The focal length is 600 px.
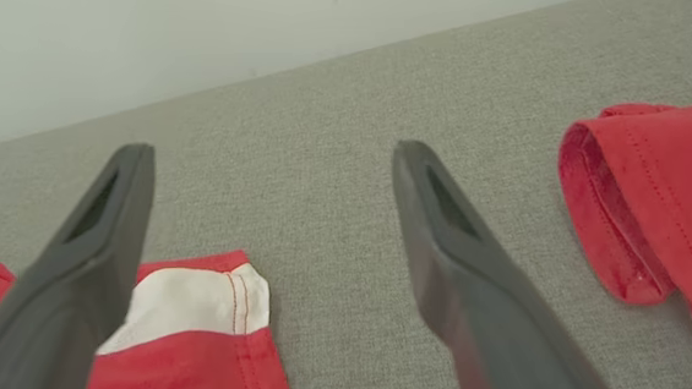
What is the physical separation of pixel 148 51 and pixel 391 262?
1.528ft

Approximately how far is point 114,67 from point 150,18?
0.081 m

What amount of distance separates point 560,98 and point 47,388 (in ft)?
1.086

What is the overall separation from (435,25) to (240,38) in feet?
0.683

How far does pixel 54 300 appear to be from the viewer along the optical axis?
0.073 metres

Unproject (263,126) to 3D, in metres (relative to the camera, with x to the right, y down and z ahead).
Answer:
(-0.056, -0.046, 0.409)

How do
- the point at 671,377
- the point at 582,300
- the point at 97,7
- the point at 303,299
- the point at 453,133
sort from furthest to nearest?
the point at 97,7 → the point at 453,133 → the point at 303,299 → the point at 582,300 → the point at 671,377

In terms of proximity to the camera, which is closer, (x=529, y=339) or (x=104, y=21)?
(x=529, y=339)

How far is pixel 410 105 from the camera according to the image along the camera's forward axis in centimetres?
38.5

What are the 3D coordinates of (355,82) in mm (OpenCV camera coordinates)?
(7, -80, 430)

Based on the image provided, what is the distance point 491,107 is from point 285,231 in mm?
143

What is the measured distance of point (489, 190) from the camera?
0.309 m

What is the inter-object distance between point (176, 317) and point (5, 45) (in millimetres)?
547

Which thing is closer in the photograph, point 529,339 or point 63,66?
point 529,339

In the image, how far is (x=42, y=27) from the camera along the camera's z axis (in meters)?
0.625

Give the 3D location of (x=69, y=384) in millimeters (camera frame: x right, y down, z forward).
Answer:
(-33, 22, 72)

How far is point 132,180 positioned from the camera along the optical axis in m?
0.093

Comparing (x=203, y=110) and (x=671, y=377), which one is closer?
(x=671, y=377)

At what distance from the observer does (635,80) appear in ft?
1.144

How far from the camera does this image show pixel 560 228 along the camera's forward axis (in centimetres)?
28.2

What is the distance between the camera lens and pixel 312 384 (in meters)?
0.258

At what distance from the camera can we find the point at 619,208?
254 millimetres

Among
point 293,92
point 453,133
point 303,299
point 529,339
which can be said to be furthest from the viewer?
point 293,92
